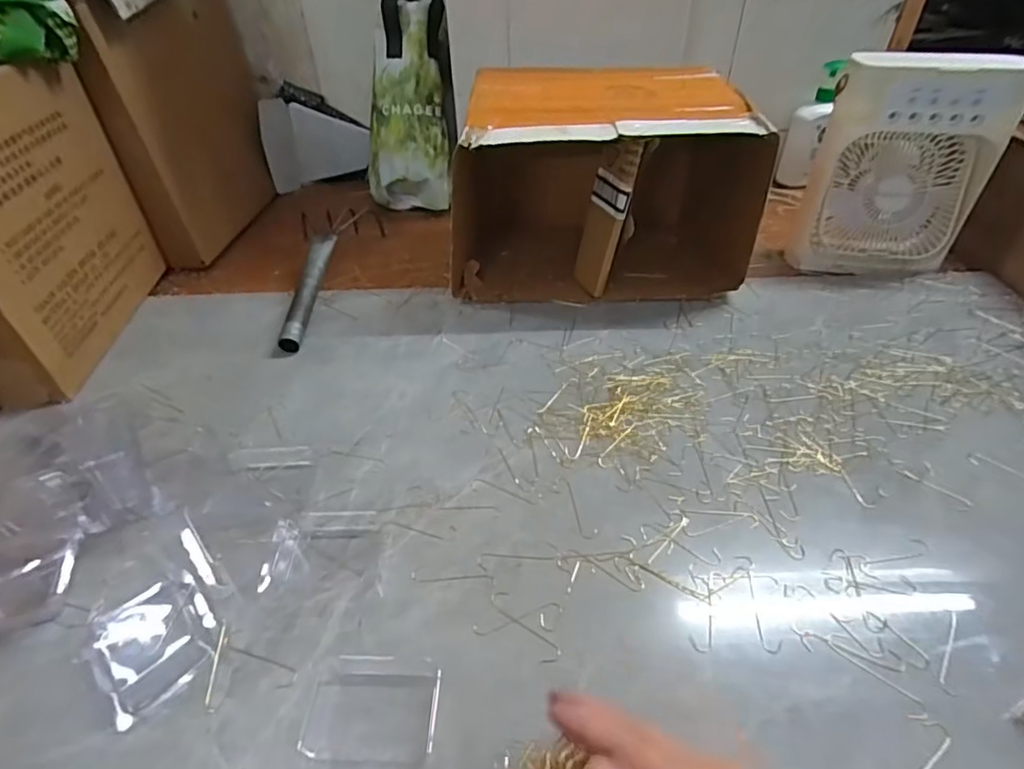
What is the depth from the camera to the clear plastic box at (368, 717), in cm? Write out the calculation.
Edges: (306, 712), (437, 712)
Actual size parallel to the image plane ≈ 8.2 cm
Size in the image = 437 − 306 = 131 px
Focal length ≈ 560 px
Distance = focal length × actual size / size in the image = 560 × 8.2 / 131 = 35.1 cm
